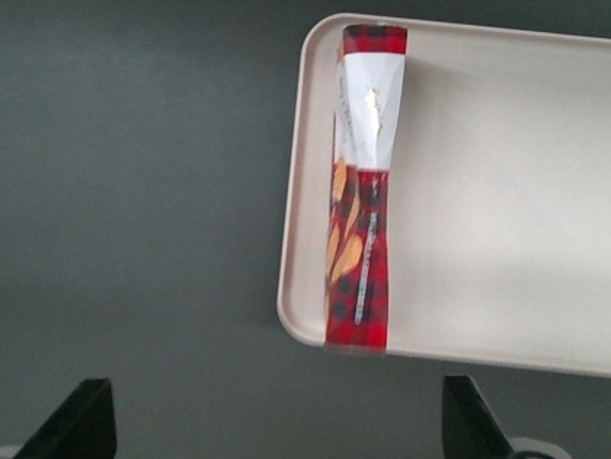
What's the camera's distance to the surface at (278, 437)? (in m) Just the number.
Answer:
0.494
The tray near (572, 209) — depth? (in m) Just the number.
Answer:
0.449
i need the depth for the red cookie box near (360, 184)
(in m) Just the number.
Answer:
0.359
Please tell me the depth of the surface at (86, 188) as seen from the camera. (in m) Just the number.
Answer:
0.474
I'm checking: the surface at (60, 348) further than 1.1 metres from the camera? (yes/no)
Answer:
No
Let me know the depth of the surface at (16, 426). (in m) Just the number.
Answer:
0.508
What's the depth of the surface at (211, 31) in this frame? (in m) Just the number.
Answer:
0.449
